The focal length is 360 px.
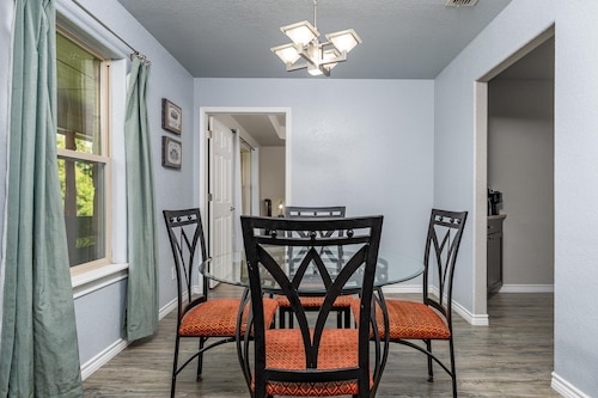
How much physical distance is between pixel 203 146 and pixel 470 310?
3.09 m

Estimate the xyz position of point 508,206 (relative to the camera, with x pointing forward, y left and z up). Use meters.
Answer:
(3.91, -2.34, -0.08)

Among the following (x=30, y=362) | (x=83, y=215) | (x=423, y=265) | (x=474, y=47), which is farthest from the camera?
(x=474, y=47)

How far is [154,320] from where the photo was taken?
2.68 m

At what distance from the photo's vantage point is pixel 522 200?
3901 mm

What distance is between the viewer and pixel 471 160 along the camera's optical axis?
2997mm

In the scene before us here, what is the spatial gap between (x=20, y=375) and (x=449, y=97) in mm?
3724

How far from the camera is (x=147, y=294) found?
103 inches

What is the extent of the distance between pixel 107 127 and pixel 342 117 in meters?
2.32

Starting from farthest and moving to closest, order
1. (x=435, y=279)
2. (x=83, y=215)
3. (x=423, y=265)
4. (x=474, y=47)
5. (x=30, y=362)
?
(x=435, y=279) → (x=474, y=47) → (x=83, y=215) → (x=423, y=265) → (x=30, y=362)

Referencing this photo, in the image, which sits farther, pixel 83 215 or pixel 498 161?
pixel 498 161

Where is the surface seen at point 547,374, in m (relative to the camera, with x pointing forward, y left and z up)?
(2.08, -1.48, -1.04)

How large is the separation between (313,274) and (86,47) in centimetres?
200

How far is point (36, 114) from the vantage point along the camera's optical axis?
166cm

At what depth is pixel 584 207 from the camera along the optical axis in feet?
5.65

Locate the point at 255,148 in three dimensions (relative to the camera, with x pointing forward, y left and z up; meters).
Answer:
(7.56, 0.89, 1.04)

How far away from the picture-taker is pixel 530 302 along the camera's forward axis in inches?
138

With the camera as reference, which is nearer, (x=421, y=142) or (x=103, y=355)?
(x=103, y=355)

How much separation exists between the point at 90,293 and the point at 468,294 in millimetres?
2846

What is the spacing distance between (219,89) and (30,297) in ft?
9.57

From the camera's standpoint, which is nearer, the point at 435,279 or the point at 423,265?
the point at 423,265

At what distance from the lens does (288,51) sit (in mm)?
2020

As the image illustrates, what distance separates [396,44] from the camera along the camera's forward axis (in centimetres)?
302
